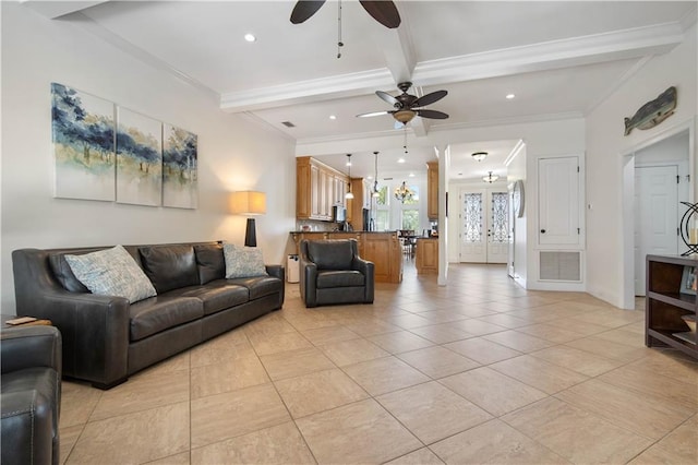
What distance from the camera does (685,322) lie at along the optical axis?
8.91 feet

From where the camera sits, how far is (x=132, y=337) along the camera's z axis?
2271 mm

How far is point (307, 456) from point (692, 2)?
4586 mm

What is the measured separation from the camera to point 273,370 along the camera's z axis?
2.39 metres

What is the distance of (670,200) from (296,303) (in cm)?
578

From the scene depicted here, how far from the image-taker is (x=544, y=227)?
5.65 meters

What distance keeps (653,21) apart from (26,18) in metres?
5.52

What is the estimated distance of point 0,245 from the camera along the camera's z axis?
95.3 inches

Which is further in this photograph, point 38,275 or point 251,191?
point 251,191

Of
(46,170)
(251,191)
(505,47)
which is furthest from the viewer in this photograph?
(251,191)

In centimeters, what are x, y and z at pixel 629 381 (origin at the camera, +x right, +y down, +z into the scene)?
(194, 103, 223)

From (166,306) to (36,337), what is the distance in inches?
42.1

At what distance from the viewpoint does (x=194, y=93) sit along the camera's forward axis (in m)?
4.32

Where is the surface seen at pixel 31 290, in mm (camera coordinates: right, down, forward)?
(-2259, 415, 2289)

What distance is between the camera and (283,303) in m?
4.34

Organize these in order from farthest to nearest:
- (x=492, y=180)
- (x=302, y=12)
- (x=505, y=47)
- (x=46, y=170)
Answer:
(x=492, y=180)
(x=505, y=47)
(x=46, y=170)
(x=302, y=12)

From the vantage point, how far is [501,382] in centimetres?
220

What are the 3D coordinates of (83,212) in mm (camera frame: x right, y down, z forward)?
(-2480, -188, 3008)

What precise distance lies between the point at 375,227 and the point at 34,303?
11222 mm

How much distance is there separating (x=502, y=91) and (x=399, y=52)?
2.07m

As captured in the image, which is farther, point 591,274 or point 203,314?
point 591,274

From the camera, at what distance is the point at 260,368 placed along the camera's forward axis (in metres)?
2.44

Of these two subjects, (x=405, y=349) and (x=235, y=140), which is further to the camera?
(x=235, y=140)
